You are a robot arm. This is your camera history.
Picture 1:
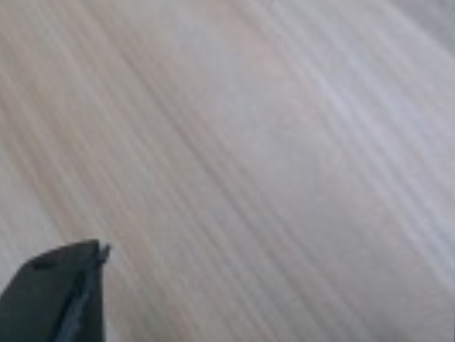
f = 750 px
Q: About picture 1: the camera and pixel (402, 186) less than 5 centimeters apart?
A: No
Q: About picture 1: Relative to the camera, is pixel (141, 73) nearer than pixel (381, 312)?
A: No
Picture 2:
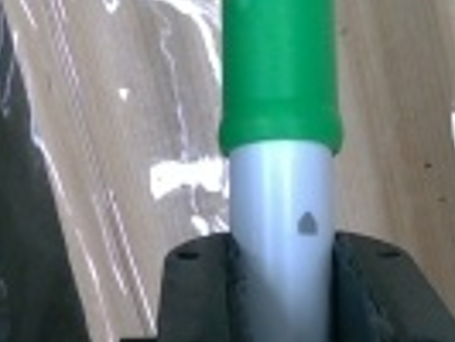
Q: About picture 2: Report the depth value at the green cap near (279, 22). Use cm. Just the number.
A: 11.1
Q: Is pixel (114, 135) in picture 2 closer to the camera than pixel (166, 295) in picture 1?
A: No
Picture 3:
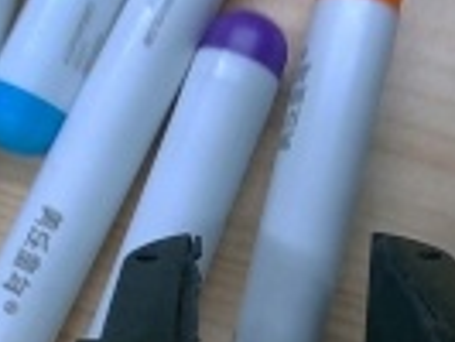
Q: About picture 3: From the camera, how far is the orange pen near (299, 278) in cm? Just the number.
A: 12.3
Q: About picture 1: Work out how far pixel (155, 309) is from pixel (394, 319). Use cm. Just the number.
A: 3.6
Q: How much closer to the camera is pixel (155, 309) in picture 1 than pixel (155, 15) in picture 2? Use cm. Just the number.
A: 7.6
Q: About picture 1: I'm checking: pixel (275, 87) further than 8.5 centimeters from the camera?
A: Yes
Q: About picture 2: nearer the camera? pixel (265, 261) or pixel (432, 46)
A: pixel (265, 261)
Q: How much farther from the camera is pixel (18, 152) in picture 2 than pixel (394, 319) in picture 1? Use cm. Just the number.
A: 9.0
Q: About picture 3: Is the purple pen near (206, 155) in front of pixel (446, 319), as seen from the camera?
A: No
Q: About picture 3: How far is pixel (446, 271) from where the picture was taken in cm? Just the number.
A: 8.6
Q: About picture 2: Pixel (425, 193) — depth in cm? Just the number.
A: 17.4
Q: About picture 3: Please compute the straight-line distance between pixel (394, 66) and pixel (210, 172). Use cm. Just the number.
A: 4.2
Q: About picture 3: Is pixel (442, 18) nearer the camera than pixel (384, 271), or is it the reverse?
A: pixel (384, 271)
